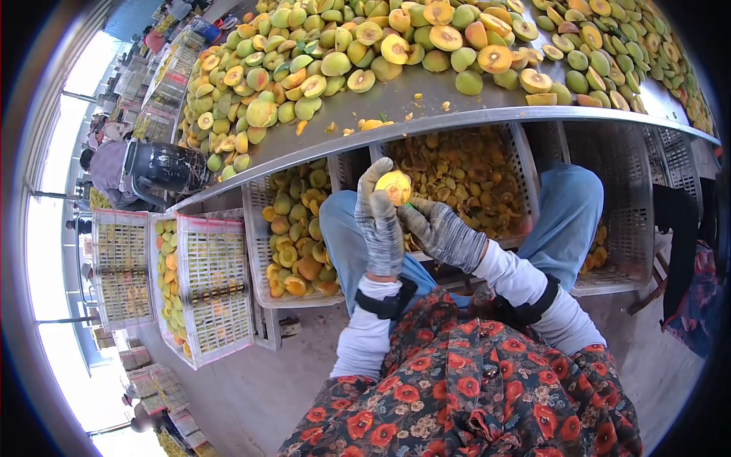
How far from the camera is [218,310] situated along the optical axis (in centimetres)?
63.8

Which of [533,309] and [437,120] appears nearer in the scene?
[533,309]

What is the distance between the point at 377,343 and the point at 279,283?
1.437ft

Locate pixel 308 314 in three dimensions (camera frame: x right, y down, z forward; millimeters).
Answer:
(-248, 373, 890)

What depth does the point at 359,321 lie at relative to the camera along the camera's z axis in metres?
0.308

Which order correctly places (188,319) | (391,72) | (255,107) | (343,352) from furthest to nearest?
(188,319) > (255,107) > (391,72) > (343,352)

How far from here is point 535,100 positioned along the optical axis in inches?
10.51

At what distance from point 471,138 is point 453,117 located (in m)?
0.277

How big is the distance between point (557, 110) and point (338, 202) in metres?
0.424

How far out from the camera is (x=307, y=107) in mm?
431

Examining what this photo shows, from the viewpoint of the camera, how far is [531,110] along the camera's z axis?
0.858 ft

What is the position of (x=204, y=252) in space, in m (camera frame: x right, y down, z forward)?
(-0.536, 0.094, 0.625)

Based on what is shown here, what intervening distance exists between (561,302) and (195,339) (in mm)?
896

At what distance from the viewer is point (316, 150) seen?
37.7 centimetres

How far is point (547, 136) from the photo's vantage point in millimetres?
486

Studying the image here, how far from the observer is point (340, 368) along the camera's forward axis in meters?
0.298

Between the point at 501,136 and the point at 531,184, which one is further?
the point at 501,136

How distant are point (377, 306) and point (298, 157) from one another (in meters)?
0.281

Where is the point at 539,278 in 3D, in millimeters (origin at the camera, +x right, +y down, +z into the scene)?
(208, 67, 225)

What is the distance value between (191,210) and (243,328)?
0.939 meters

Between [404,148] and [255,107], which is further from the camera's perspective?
[404,148]

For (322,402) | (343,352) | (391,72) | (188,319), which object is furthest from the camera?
(188,319)

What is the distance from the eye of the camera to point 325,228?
45.6 cm
